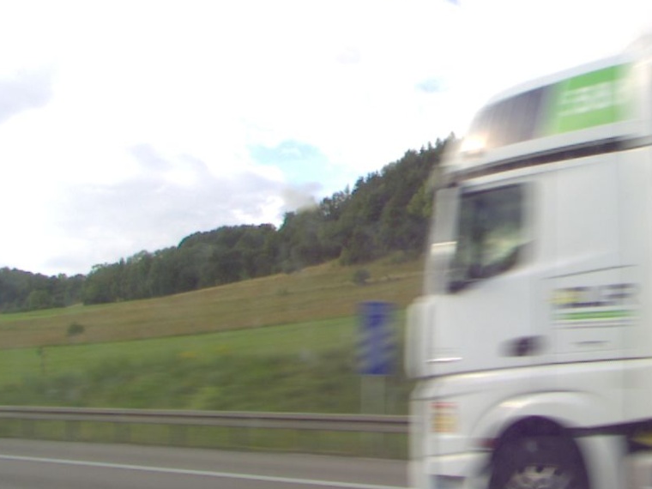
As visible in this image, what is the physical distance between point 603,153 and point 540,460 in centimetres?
232

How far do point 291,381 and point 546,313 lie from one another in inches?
722

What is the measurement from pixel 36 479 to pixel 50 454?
426cm

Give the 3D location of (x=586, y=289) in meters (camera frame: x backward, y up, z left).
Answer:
(-6.20, -0.30, -1.97)

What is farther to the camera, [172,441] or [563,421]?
[172,441]

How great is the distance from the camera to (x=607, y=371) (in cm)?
603

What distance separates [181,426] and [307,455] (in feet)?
25.2

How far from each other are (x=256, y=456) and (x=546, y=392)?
10317 millimetres

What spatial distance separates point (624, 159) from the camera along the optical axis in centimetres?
613

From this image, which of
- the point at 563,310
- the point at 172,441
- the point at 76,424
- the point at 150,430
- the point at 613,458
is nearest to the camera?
the point at 613,458

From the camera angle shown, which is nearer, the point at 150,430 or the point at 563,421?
the point at 563,421

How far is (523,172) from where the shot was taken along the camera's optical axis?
281 inches

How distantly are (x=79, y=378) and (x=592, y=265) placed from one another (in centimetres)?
2750

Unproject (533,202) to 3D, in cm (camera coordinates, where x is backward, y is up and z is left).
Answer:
(-633, 32, -157)

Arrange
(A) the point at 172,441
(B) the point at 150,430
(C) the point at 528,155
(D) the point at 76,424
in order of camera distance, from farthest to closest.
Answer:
(D) the point at 76,424
(B) the point at 150,430
(A) the point at 172,441
(C) the point at 528,155

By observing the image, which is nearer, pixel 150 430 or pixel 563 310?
pixel 563 310

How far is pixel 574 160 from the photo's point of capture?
6.41m

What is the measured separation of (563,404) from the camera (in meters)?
6.23

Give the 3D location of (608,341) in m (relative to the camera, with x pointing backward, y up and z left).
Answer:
(-6.00, -0.66, -2.09)

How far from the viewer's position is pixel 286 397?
76.7 feet

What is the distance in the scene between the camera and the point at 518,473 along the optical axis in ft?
21.0

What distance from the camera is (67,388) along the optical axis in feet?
101

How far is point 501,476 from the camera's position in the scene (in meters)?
6.53
